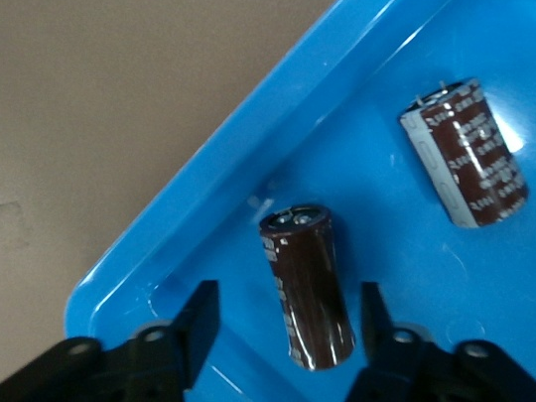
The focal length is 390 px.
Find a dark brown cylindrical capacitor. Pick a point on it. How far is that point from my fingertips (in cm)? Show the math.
Where the fingertips would meet: at (288, 313), depth ≈ 16.4 cm
Dark brown cylindrical capacitor: at (297, 235), depth ≈ 13.7 cm
Forward = object depth - fingertip depth = 13.7 - 16.4 = -2.7 cm
Right of the fingertips ≈ 0.5 cm
Down from the fingertips ≈ -3.8 cm
Total distance = √(forward² + right² + down²) = √((-2.7)² + 0.5² + (-3.8)²) = 4.7 cm
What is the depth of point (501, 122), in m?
0.146
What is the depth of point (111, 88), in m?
0.167
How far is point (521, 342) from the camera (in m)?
0.168
